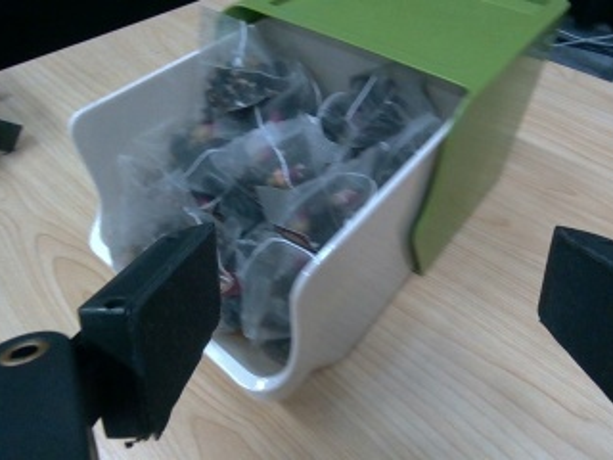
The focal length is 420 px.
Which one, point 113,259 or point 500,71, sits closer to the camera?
point 500,71

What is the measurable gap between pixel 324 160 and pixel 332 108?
0.042m

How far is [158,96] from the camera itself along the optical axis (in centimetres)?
21.0

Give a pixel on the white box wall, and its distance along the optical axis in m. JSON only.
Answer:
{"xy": [355, 278], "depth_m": 0.166}

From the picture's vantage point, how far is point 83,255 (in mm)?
280

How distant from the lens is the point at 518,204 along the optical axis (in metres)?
0.293

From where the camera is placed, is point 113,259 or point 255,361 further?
point 113,259

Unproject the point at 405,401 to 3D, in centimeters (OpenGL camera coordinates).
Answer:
(5.0, -8.7, -20.8)

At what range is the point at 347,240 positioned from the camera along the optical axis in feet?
0.450

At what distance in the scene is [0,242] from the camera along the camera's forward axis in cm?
29.2

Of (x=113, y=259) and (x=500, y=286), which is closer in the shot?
(x=113, y=259)

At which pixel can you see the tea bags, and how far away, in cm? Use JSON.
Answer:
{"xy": [288, 173], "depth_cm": 19.1}

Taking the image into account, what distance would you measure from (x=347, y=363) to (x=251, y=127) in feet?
0.439

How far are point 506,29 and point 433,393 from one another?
0.188 meters

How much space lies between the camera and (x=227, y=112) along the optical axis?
218mm

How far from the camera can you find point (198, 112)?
224 mm

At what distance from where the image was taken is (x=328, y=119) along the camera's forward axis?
207 millimetres

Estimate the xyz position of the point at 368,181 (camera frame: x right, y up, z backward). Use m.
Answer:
(0.026, 0.020, -0.173)

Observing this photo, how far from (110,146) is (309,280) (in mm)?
132

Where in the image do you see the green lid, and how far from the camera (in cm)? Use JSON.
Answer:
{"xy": [431, 37], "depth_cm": 19.5}
